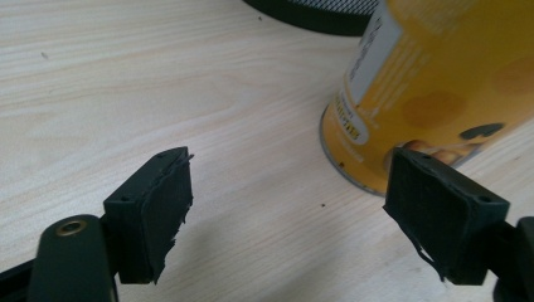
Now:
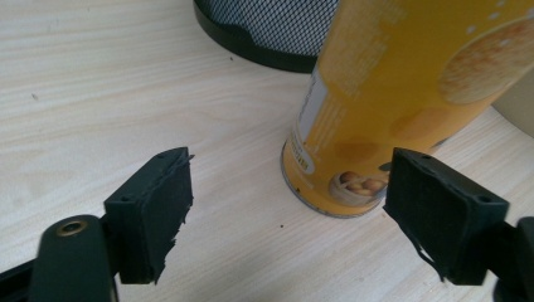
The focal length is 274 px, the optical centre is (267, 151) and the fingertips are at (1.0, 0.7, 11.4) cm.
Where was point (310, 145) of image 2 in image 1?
[366, 108]
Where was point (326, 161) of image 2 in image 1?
[387, 127]
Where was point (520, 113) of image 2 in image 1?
out of view
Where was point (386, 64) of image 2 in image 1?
out of view
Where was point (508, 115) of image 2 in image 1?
out of view
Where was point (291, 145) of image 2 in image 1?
[337, 111]
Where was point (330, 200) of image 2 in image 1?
[383, 176]
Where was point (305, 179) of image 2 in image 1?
[353, 151]
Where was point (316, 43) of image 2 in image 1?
out of view
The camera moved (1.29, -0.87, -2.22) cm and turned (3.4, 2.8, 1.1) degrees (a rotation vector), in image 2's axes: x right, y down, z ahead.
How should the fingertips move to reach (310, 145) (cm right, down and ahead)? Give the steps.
In image 1: (366, 108)
Lens distortion: small
Without the rotation = (366, 108) rotated by (-3.4, -2.8, -1.1) degrees = (350, 123)
Parallax in x = 350 - 310 = 40 px
Pixels from centre = 350 - 267 = 83 px
Depth = (focal length * move right - pixels from centre * move ahead) / parallax = (274 * 1.29 - 83 * (-2.22)) / 40 = (353.46 - (-184.26)) / 40 = 537.72 / 40 = 13.4 cm
Right of the camera = (x - centre x) * depth / focal length = (310 - 267) * 13.4 / 274 = 2.1 cm
Down from the camera = (y - centre y) * depth / focal length = (145 - 151) * 13.4 / 274 = -0.3 cm
Offset = (right, down, depth) - fingertips = (2.1, -0.3, 13.4) - (1.0, 0.7, 11.4) = (1.1, -1.0, 2.0) cm
Between the fingers? no
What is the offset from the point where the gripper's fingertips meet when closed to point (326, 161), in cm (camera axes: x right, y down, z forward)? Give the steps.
In image 1: (387, 127)
Lens distortion: small
Without the rotation = (387, 127) rotated by (-3.4, -2.8, -1.1) degrees = (371, 142)
Parallax in x = 371 - 326 = 45 px
Pixels from centre = 371 - 267 = 104 px
Depth = (focal length * move right - pixels from centre * move ahead) / parallax = (274 * 1.29 - 104 * (-2.22)) / 45 = (353.46 - (-230.88)) / 45 = 584.34 / 45 = 13.0 cm
Right of the camera = (x - centre x) * depth / focal length = (326 - 267) * 13.0 / 274 = 2.8 cm
Down from the camera = (y - centre y) * depth / focal length = (161 - 151) * 13.0 / 274 = 0.5 cm
Offset = (right, down, depth) - fingertips = (2.8, 0.5, 13.0) - (1.0, 0.7, 11.4) = (1.8, -0.2, 1.6) cm
Between the fingers? no
